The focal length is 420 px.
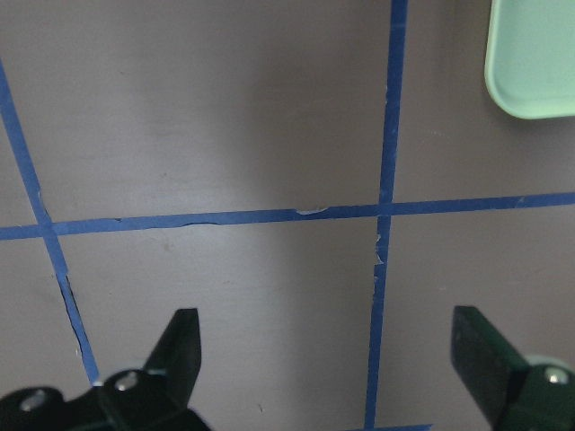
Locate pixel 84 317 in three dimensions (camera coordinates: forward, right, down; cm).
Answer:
(32.7, -16.4, 8.1)

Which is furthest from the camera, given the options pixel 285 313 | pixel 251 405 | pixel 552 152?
pixel 251 405

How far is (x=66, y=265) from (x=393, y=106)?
0.257 metres

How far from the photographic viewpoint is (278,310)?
335 millimetres

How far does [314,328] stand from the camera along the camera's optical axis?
34.5cm

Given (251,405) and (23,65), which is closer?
(23,65)

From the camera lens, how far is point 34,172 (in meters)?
0.276

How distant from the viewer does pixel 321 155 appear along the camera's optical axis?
283 mm

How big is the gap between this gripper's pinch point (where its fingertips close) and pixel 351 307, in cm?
18.6

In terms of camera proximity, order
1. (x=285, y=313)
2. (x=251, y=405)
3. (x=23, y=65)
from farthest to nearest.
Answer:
1. (x=251, y=405)
2. (x=285, y=313)
3. (x=23, y=65)

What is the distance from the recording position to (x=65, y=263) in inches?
12.03

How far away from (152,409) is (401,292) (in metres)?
0.277

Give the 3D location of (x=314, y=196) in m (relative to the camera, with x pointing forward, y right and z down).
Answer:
(0.295, 0.014, -0.013)

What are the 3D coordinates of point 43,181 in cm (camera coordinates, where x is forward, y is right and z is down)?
(27.9, -16.7, -2.1)

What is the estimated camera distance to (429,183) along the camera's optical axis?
0.974ft

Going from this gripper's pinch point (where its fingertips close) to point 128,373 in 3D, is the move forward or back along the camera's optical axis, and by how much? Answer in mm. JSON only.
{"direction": "back", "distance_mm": 59}

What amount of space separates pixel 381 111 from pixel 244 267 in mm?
148

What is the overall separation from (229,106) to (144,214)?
97 millimetres

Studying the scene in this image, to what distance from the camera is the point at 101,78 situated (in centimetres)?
25.4

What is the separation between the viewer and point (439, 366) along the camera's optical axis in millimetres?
373

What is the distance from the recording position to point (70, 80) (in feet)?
0.830

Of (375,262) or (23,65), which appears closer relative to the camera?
(23,65)

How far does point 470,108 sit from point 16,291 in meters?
0.350

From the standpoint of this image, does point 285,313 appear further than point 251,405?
No

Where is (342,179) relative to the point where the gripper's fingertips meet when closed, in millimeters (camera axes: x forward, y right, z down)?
(132, 22, -63)

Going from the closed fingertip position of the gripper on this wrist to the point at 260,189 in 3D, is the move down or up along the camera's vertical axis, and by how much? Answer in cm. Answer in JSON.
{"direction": "up", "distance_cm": 5.6}

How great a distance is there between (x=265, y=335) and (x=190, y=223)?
0.116 metres
